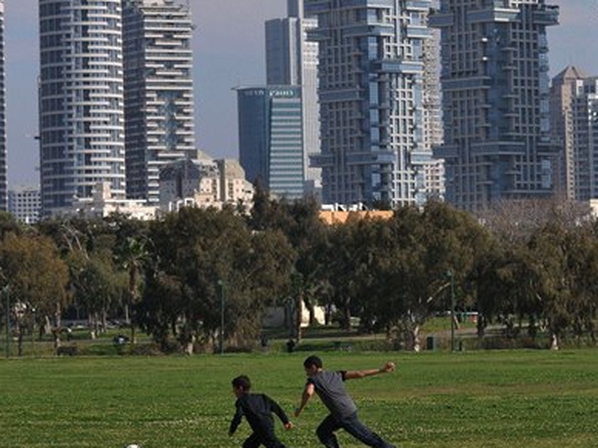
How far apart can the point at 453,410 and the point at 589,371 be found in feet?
70.9

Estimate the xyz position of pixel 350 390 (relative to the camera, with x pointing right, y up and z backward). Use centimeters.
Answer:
(134, -431, -5985)

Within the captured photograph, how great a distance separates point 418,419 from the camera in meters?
44.5

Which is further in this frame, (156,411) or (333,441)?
(156,411)

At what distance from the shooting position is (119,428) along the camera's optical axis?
1712 inches

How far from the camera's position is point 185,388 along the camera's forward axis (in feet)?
204

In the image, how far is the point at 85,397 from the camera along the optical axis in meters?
57.3

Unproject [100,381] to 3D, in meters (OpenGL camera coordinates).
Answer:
(-6.03, -4.79, -70.34)

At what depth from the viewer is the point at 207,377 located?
71033 mm

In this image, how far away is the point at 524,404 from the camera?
49329mm

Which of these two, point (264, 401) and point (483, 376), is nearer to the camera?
point (264, 401)

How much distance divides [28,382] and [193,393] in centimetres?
1221

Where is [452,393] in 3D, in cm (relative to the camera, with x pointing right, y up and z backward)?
(371, -410, -5592)

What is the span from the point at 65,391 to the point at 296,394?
26.1ft

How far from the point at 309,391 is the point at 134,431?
46.0ft

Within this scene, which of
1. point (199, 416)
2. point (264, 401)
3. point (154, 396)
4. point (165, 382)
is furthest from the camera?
point (165, 382)

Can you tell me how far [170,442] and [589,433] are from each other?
7.07 m

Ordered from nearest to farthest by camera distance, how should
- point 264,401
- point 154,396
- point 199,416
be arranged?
point 264,401
point 199,416
point 154,396

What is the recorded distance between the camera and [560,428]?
40.1 metres

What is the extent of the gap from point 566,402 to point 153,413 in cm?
876

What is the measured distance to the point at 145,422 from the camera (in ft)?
148

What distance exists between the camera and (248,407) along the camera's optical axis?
96.8 feet

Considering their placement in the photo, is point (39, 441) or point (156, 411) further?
point (156, 411)
